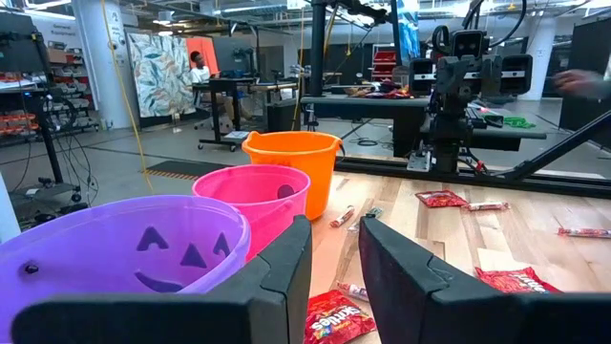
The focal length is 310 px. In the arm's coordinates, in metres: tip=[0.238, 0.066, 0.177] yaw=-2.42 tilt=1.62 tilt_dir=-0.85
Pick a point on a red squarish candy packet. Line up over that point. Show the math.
Red squarish candy packet: at (336, 318)
Where the gripper would land: below the image
Offset right in the image ≈ 0.016 m
Offset up in the image ≈ 0.153 m
Image right, in the arm's axes = (cos(yaw), sin(yaw)) = (cos(-2.42), sin(-2.42)) = (-0.751, -0.661)
Image up, in the arm's axes = (-sin(yaw), cos(yaw)) = (0.661, -0.751)
Move = offset right * image right + offset up * image up = 0.016 * (-0.751, -0.661) + 0.153 * (0.661, -0.751) = (0.089, -0.125) m
Goal = tip + move = (0.238, 0.066) + (0.089, -0.125) = (0.327, -0.059) m
Length of the move = sqrt(0.089^2 + (-0.125)^2) = 0.153 m
Lined up before moving (within 0.02 m)? 0.153 >= 0.02, so no
